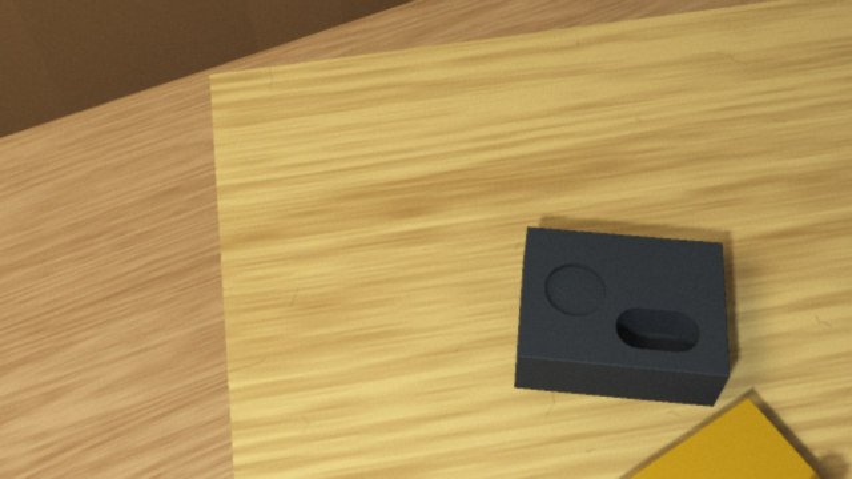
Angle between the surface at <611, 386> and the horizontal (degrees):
90°
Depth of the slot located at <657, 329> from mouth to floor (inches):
0.8 inches
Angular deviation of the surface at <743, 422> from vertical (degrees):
90°
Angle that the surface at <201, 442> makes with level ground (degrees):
0°
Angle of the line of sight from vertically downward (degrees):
33°
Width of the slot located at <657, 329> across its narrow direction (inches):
0.7 inches
